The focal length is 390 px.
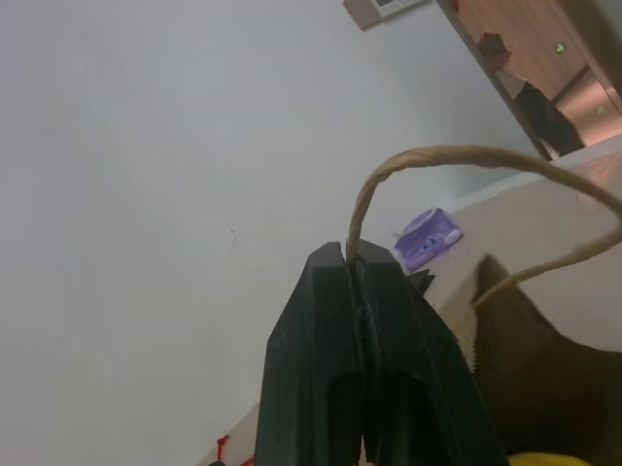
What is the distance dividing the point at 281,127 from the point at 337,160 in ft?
0.47

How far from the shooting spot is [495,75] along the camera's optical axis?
120.1 cm

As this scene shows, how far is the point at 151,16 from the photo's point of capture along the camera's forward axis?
0.78 metres

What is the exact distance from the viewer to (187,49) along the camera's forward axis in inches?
31.07

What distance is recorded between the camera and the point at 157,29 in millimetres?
781

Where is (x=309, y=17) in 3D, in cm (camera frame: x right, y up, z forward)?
(-0.9, 51.6, 91.1)

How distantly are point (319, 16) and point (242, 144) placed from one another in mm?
405

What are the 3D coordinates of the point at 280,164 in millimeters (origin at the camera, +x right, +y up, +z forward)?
(-69, 142, 804)

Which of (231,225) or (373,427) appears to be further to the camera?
(231,225)

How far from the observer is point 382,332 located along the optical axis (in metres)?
0.06

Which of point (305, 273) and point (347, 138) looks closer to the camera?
point (305, 273)

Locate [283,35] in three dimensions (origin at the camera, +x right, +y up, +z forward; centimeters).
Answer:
(-6.9, 45.1, 86.9)

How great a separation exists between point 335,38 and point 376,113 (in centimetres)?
21.1

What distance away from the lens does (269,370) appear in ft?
0.21

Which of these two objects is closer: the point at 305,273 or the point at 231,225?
the point at 305,273

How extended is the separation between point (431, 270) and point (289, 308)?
2.078ft

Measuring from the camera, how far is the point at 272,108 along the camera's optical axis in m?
0.82

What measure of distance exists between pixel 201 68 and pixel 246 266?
42.6cm

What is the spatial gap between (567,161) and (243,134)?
2.070 ft

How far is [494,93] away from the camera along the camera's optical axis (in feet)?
3.85

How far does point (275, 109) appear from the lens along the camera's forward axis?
82.5 centimetres
